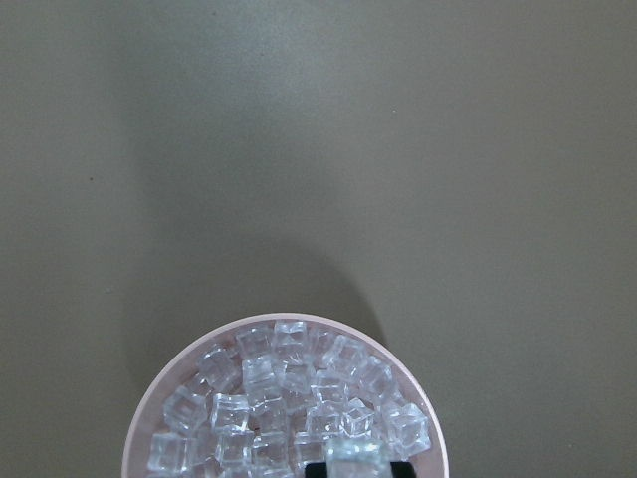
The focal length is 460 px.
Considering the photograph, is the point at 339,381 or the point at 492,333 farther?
the point at 492,333

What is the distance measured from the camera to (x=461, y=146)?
0.384 m

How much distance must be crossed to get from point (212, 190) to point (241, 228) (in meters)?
0.040

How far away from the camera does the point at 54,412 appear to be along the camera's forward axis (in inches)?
14.94

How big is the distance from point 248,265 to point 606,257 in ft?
0.971

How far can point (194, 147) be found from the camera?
38.6 centimetres

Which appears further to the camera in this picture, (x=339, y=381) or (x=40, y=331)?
(x=40, y=331)

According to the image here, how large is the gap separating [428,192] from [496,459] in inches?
8.83

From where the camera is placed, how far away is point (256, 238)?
0.383 m

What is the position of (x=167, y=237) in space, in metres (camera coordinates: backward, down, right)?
(-0.384, 0.000, -0.127)

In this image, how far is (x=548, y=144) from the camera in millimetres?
383

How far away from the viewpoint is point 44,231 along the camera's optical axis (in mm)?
385

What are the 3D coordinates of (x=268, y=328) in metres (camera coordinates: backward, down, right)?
(-0.305, 0.060, -0.034)

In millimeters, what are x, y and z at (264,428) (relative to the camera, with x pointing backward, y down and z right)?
(-331, 137, -40)

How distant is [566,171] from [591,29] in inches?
4.85

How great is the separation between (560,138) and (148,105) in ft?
1.136

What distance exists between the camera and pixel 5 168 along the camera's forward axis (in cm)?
38.7

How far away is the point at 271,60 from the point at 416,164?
0.151 metres

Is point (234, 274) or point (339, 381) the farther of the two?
point (234, 274)

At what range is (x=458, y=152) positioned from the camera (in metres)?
0.383

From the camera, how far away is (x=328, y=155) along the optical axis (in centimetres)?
38.5
